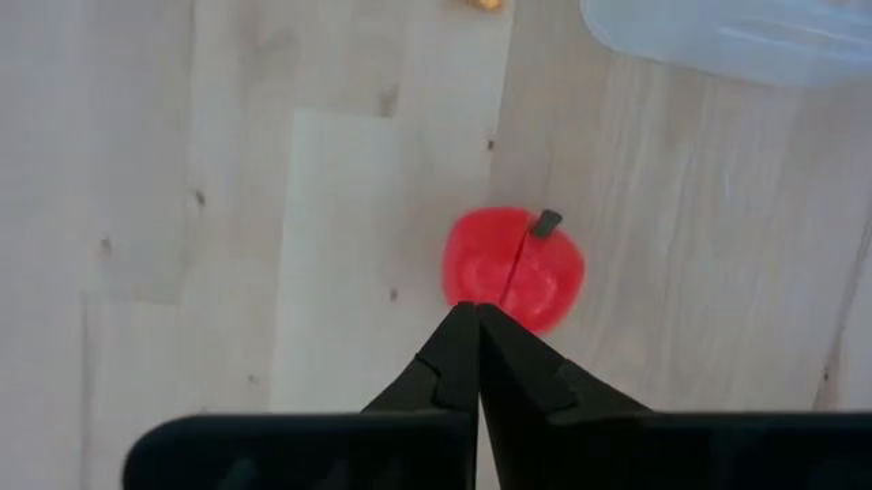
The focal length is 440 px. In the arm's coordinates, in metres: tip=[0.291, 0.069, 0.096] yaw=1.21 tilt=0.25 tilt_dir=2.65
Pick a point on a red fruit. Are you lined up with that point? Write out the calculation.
Red fruit: pixel (514, 267)
Spot straight below the gripper: (461, 282)
Offset right in the image ≈ 0.020 m
Offset up in the image ≈ 0.006 m
Image right, in the arm's axes = (cos(yaw), sin(yaw)) = (cos(1.21), sin(1.21)) = (0.353, 0.936)
Image up, in the arm's axes = (-sin(yaw), cos(yaw)) = (-0.936, 0.353)
Move = offset right · image right + offset up · image up = 0.020 · (0.353, 0.936) + 0.006 · (-0.936, 0.353) = (0.001, 0.021) m
Target = tip + move = (0.291, 0.069) + (0.001, 0.021) = (0.292, 0.090) m
Length of the move = √(0.001² + 0.021²) = 0.021 m
Lined up (within 0.02 m)? 0.021 ≥ 0.02, so no
